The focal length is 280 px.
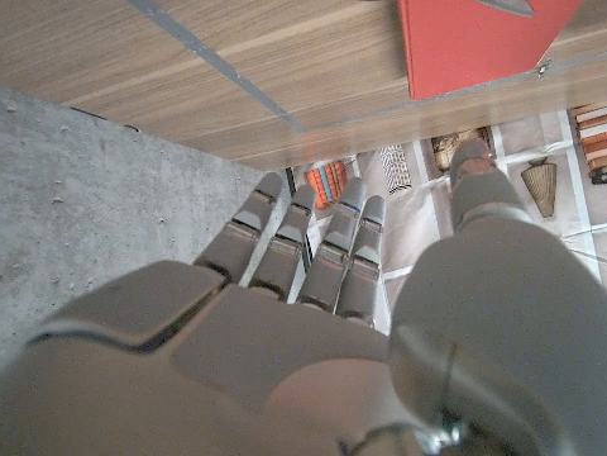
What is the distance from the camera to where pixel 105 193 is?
44.2cm

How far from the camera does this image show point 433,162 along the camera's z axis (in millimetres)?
708

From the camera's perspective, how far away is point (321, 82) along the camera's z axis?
1.296 feet

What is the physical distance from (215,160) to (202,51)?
0.366 metres

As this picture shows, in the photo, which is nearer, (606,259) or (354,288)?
(354,288)

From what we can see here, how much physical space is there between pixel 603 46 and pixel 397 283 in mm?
595

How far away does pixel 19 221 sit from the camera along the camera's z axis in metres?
0.356

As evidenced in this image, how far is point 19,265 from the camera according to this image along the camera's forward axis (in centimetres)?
35.0

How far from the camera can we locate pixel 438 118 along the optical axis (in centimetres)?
56.6

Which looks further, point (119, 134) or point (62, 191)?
point (119, 134)

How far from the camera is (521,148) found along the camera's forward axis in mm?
621

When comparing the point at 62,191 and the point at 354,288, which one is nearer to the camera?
the point at 354,288

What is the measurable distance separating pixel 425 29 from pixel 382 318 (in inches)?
27.59

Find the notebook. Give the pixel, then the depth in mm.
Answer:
(481, 46), 271 mm

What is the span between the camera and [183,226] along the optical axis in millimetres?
560

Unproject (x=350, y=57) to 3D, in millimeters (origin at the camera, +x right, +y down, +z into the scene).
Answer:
(60, -190, 342)

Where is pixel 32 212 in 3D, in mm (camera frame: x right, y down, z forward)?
(-296, -15, 367)

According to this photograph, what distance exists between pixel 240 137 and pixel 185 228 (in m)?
0.190
